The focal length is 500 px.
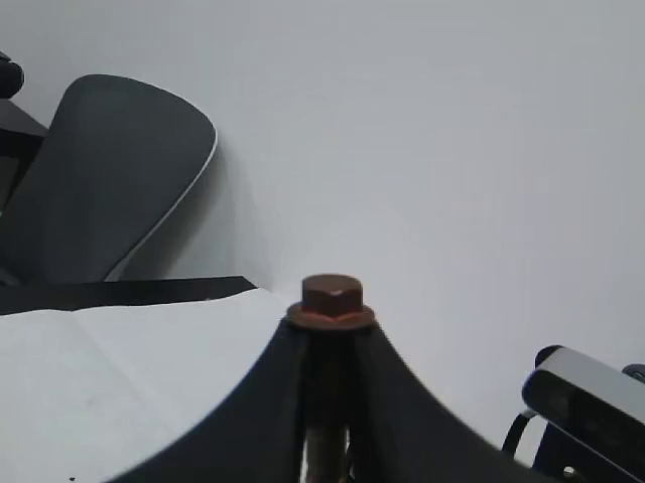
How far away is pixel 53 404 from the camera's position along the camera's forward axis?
46.6 centimetres

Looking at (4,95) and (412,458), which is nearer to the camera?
(412,458)

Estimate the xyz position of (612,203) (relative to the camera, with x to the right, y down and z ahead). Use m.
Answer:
(0.366, -0.021, 0.637)

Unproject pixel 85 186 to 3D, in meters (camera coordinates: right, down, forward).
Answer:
(-0.495, -0.070, 1.042)

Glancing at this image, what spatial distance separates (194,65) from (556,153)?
2.415ft

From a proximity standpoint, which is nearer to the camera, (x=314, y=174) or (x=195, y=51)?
(x=314, y=174)

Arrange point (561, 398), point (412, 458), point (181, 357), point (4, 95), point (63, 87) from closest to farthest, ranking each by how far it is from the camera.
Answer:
point (412, 458)
point (561, 398)
point (181, 357)
point (4, 95)
point (63, 87)

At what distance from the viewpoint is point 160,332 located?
2.144 feet

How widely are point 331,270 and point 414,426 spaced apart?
2.606 feet

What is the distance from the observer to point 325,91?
0.871m

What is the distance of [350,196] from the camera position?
84.4 cm

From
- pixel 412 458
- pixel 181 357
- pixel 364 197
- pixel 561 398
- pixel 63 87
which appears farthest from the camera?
pixel 63 87

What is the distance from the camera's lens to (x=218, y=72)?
1.013m

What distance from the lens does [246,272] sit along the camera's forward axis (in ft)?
3.187

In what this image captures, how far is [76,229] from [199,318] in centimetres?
44.8

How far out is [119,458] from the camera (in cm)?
43.7

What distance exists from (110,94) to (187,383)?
784mm

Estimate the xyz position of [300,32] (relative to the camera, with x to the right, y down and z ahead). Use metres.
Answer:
(-0.041, -0.338, 0.900)

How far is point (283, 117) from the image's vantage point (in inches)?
36.25

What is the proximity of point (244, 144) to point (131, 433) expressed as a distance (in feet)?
2.019

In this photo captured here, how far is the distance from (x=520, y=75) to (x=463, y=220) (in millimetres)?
217

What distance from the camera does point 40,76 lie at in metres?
1.386
